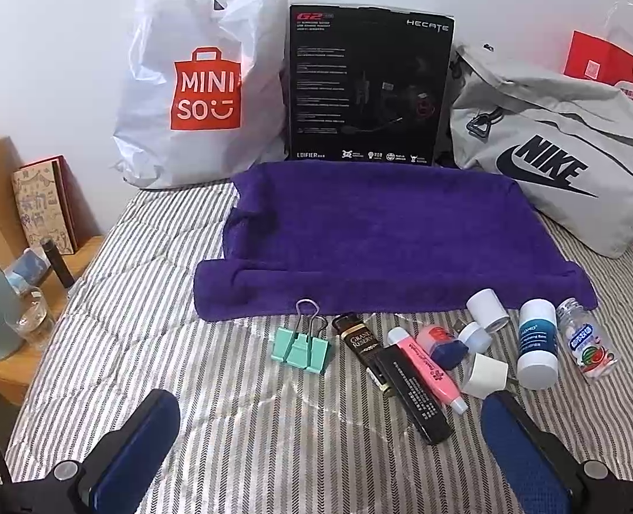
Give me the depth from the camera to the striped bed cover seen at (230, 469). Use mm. Maybe 205 mm.
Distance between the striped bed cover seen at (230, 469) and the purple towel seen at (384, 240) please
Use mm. About 269 mm.
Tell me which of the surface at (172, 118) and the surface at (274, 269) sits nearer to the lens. The surface at (274, 269) is nearer the lens.
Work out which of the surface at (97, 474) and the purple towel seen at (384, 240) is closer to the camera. Should be the surface at (97, 474).
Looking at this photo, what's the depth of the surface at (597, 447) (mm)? Roughly 191 mm.
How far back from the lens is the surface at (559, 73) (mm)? About 459 mm from the camera.
